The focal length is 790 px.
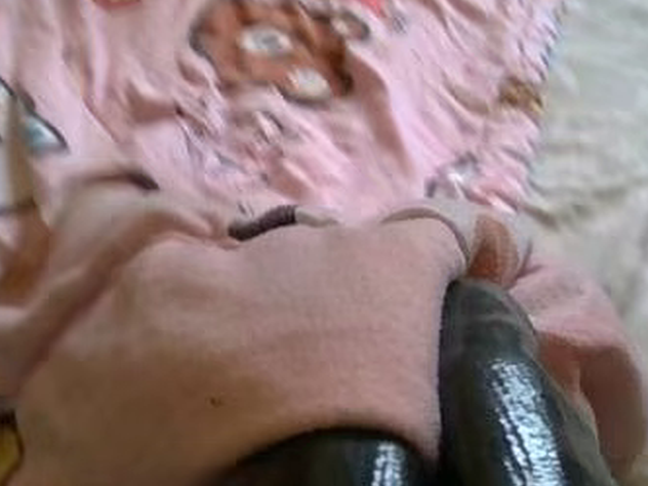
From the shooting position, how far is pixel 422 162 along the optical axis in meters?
0.718

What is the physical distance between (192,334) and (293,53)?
75.2 cm

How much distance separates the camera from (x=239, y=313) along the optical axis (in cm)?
7.3

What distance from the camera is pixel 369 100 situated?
0.770 meters

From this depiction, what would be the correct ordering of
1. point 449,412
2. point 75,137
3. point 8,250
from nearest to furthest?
point 449,412, point 8,250, point 75,137

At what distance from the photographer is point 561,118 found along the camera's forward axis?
0.810 m

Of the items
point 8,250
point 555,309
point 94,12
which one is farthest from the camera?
point 94,12

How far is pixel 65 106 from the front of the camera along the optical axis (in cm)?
65.1

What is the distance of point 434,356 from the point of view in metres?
0.067

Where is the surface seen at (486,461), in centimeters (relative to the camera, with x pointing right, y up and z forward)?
(1.2, -1.6, 5.6)

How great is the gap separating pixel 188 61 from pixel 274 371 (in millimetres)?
712

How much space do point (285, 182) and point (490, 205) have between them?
0.177 m

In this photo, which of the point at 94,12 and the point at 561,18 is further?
the point at 561,18

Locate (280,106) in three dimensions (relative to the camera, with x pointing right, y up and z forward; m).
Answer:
(-0.040, 0.121, 0.719)

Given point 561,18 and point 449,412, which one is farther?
point 561,18

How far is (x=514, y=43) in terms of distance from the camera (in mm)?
904

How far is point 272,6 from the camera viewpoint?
0.872m

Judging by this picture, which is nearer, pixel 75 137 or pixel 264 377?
pixel 264 377

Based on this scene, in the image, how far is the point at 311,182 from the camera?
2.196 ft

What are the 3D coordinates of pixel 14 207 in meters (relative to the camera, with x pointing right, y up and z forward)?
(-0.220, 0.023, 0.566)

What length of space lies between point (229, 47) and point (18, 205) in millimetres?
300

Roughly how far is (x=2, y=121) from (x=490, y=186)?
0.410 metres

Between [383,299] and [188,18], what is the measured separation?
2.668 ft
